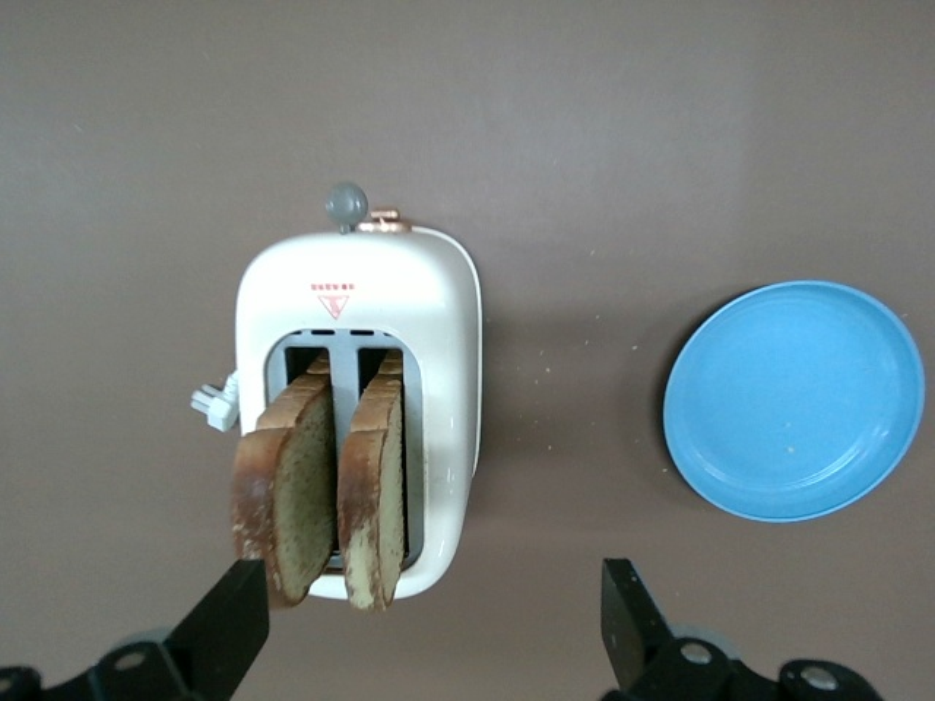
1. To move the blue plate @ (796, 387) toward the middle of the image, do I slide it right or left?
left
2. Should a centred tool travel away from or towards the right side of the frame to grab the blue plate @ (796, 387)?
towards
